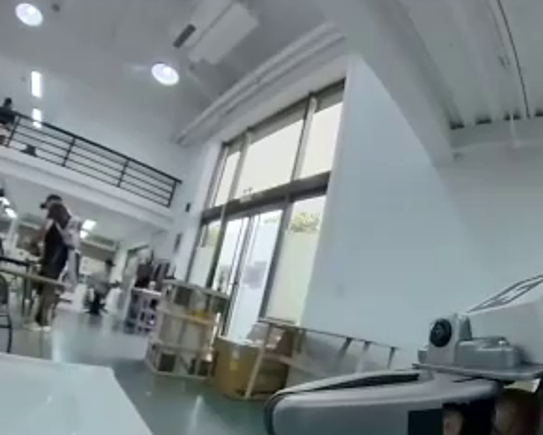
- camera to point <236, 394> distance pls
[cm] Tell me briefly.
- 202 centimeters from the camera.
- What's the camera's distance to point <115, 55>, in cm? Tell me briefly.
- About 512 centimeters.
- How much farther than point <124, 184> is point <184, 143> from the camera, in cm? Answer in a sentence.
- I'd say 103 centimeters.
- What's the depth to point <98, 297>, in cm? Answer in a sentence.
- That's 493 centimeters.
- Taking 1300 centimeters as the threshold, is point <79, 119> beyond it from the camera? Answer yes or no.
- no
